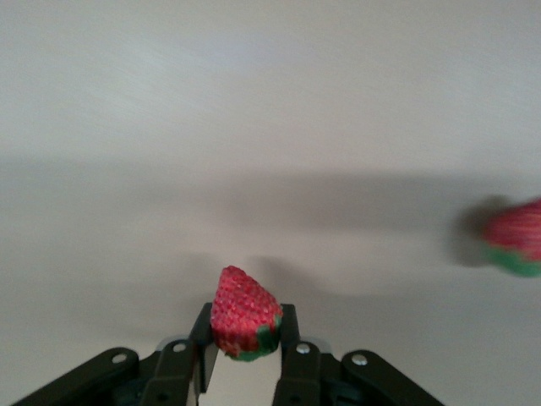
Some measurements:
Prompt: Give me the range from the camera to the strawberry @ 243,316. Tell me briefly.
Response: Along the camera's viewing axis, the strawberry @ 243,316 is 13.1 cm out.

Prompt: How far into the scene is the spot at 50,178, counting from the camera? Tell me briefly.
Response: Looking through the camera, the spot at 50,178 is about 17.7 cm away.

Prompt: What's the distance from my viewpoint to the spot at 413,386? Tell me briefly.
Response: The spot at 413,386 sits 9.6 cm from the camera.

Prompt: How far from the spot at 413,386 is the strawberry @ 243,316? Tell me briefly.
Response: The straight-line distance between the strawberry @ 243,316 and the spot at 413,386 is 6.4 cm.

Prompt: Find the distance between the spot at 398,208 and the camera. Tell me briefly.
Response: The spot at 398,208 appears at a camera distance of 17.5 cm.

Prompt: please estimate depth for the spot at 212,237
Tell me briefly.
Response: From where the picture was taken, the spot at 212,237 is about 18.2 cm away.

